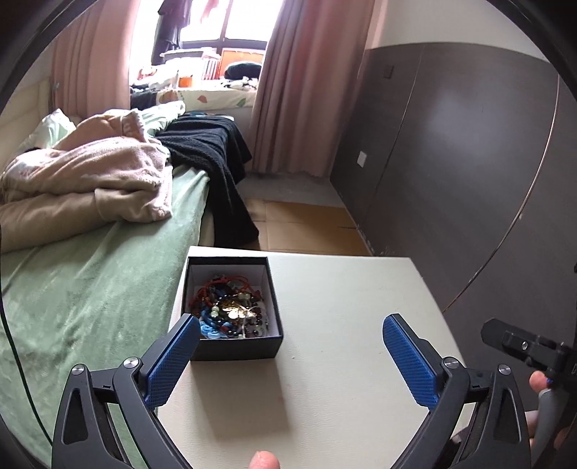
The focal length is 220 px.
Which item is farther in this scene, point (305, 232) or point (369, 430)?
point (305, 232)

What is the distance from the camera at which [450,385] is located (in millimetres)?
51

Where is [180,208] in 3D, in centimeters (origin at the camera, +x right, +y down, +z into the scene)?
(-23.5, -9.1, 43.0)

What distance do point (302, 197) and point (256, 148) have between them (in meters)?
0.479

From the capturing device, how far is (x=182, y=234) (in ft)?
1.253

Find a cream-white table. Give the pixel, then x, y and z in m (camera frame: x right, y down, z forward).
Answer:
[343, 307], at (0.078, 0.083, 0.314)

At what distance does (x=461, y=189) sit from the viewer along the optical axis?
1.893 feet

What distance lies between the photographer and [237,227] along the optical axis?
876mm

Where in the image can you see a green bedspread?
(90, 288)

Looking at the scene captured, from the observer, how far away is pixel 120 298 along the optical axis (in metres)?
0.240

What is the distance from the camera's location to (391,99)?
0.892 metres

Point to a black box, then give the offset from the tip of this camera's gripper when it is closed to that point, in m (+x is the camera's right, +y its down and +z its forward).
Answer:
[234,346], offset (-0.054, 0.059, 0.069)

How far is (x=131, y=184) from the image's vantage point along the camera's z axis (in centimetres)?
34.5

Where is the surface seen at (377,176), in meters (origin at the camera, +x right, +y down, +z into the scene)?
(0.473, -0.404, 1.098)

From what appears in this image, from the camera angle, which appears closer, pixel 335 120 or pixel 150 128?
pixel 150 128

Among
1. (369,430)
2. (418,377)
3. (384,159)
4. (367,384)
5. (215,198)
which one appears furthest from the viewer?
(384,159)

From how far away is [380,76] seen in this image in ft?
3.106

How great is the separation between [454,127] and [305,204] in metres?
0.997

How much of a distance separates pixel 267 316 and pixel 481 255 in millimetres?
667

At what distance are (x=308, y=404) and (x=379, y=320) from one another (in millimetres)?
167
